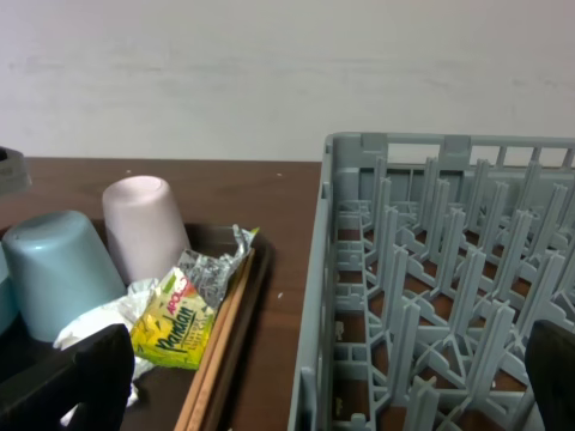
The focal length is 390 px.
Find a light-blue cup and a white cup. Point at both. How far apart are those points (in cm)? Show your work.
Light-blue cup: pixel (65, 277), depth ≈ 28.2 cm
White cup: pixel (147, 241), depth ≈ 33.6 cm
Offset across the image ≈ 4.2 cm
Depth offset = 33.6 - 28.2 = 5.4 cm
Straight-line distance = √(offset across the image² + depth offset²) = √(4.2² + 5.4²) = 6.8 cm
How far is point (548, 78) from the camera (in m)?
0.548
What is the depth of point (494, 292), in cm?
34.0
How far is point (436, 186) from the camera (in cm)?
39.6
